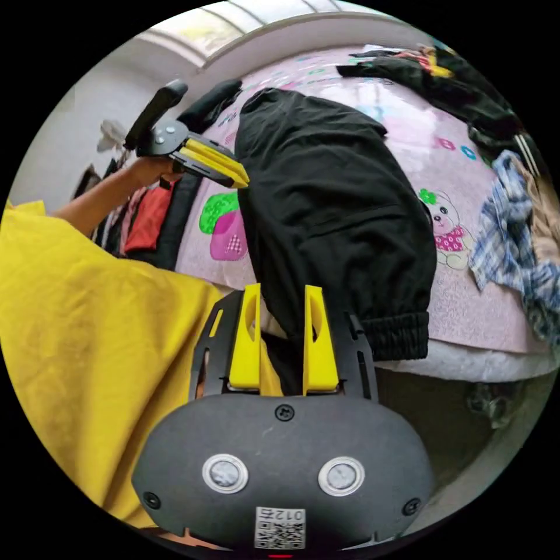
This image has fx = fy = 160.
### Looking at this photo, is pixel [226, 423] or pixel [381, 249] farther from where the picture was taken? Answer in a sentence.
Out of pixel [226, 423] and pixel [381, 249], the one further from the camera is pixel [381, 249].

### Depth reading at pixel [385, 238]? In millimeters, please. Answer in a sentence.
Pixel [385, 238] lies at roughly 173 mm from the camera.

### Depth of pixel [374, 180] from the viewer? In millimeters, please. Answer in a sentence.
By my estimate, pixel [374, 180] is 183 mm from the camera.

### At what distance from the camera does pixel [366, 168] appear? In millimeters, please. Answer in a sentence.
The image puts pixel [366, 168] at a depth of 192 mm.

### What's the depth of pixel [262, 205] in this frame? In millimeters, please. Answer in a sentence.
Pixel [262, 205] is at a depth of 260 mm.

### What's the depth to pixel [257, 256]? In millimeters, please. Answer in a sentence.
From the viewpoint of this photo, pixel [257, 256] is 271 mm away.

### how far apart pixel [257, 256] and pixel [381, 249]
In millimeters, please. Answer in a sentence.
Between pixel [257, 256] and pixel [381, 249], the distance is 188 mm.

